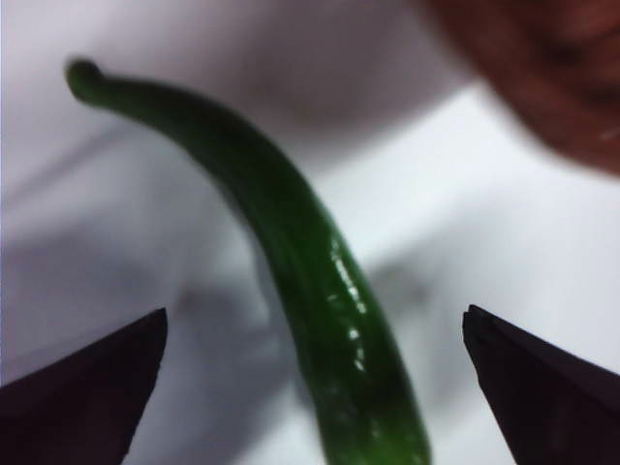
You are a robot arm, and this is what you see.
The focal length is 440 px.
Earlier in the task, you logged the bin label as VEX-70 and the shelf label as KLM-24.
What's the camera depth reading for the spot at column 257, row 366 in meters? 0.150
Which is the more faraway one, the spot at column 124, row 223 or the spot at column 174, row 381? spot at column 124, row 223
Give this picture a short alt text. Curved green vegetable on a white surface
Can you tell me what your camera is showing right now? A slightly blurry close-up shows a long, curved, shiny green vegetable on a white surface, with a reddish-brown object at the top right and dark gripper tips at the lower left and right.
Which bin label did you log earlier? VEX-70
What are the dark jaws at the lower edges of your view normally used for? They are used for gripping and picking up objects.
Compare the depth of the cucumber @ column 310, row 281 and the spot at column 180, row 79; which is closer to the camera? cucumber @ column 310, row 281
